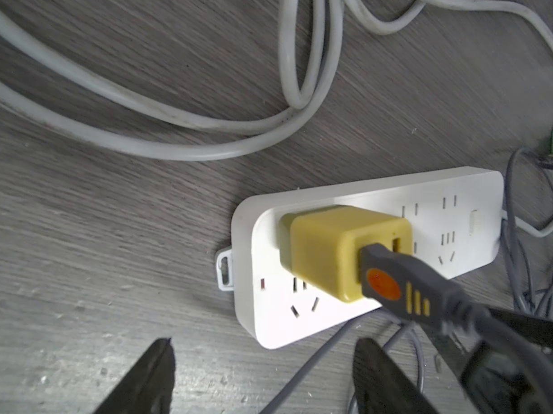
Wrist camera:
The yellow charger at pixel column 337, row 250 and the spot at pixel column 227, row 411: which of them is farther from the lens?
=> spot at pixel column 227, row 411
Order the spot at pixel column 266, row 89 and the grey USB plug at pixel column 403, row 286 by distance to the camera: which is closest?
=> grey USB plug at pixel column 403, row 286
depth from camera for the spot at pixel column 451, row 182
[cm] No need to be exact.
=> 22
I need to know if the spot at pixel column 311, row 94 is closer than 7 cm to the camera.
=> no
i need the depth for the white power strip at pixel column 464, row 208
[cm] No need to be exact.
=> 23
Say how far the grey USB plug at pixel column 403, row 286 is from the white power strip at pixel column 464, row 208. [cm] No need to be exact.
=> 16
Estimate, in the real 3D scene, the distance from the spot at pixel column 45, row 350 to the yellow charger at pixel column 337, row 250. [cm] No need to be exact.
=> 13
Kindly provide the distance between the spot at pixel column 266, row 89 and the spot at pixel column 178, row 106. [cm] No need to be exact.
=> 5
